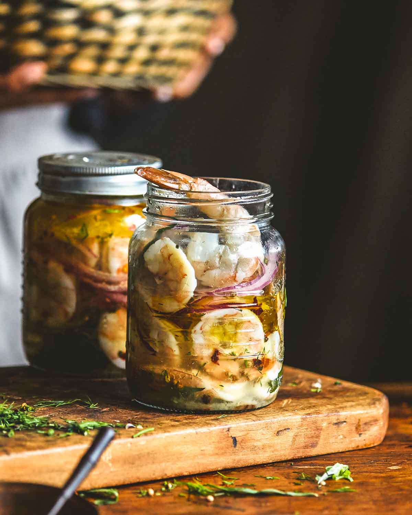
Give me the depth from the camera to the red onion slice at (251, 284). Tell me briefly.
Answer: I'd say 59.3 cm.
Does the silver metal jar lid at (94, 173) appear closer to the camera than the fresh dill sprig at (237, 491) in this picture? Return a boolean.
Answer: false
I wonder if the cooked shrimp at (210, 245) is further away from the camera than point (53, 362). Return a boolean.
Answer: false
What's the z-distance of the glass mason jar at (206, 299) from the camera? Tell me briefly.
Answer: Close to 58.3 cm.
